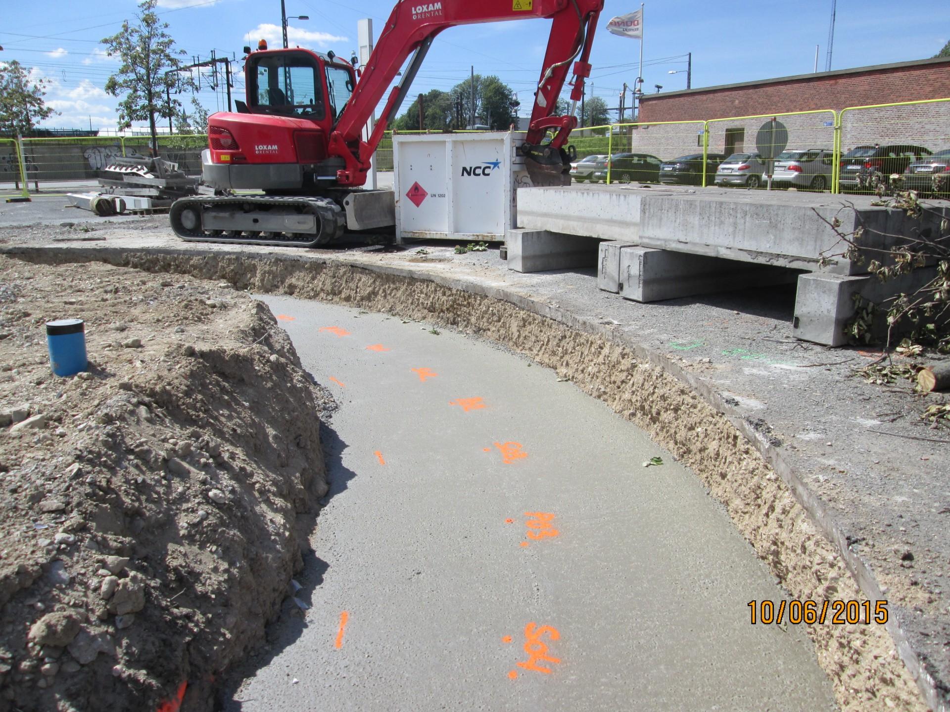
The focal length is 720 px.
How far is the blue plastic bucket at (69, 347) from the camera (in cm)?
405.5
